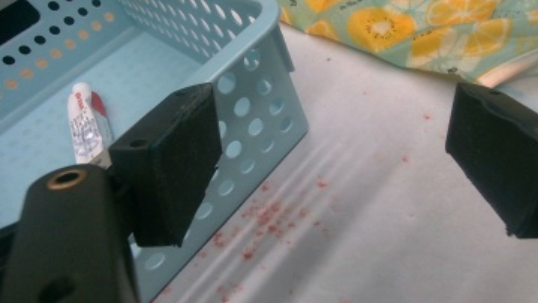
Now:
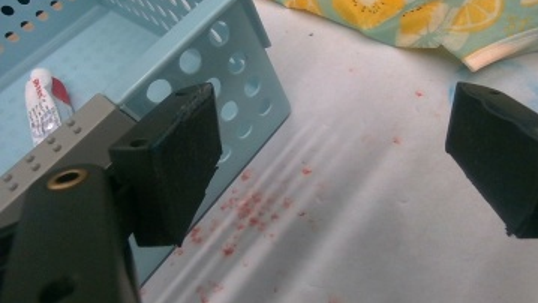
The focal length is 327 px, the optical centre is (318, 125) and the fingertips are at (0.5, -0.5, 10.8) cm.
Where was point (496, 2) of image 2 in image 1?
[504, 25]
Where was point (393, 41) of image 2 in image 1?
[404, 62]
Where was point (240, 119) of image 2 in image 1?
[264, 134]
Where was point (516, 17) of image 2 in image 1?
[524, 37]
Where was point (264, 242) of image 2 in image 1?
[281, 248]
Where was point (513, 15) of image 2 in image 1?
[521, 36]
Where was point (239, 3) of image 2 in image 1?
[271, 35]
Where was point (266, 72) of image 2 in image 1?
[288, 94]
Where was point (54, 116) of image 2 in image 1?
[93, 126]
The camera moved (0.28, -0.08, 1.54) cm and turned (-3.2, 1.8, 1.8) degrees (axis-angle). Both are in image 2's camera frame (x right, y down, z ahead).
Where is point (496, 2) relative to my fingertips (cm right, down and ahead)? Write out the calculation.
Match in image 1: (504, 25)
Lens distortion: small
Corrected for the turn = (504, 25) rotated by (3.2, -1.8, -1.8) degrees = (491, 1)
Parallax in x = 491 − 496 = -5 px, too small to triangulate
Depth ≈ 16.6 cm
Right of the camera ≈ 9.2 cm
Down from the camera ≈ -6.3 cm
From the fingertips = (right, down, depth) − fingertips = (9.2, -6.3, 16.6) − (0.5, -0.5, 10.8) = (8.7, -5.8, 5.8) cm
Between the fingers? no
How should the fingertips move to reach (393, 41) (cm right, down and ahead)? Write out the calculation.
Match in image 1: (404, 62)
Lens distortion: small
Corrected for the turn = (404, 62) rotated by (3.2, -1.8, -1.8) degrees = (392, 41)
Parallax in x = 392 − 393 = -1 px, too small to triangulate
Depth ≈ 18.7 cm
Right of the camera = (x − centre x) × depth ÷ focal length = (393 − 318) × 18.7 ÷ 327 = 4.3 cm
Down from the camera = (y − centre y) × depth ÷ focal length = (41 − 125) × 18.7 ÷ 327 = -4.8 cm
From the fingertips = (right, down, depth) − fingertips = (4.3, -4.8, 18.7) − (0.5, -0.5, 10.8) = (3.8, -4.3, 7.9) cm
Between the fingers? no
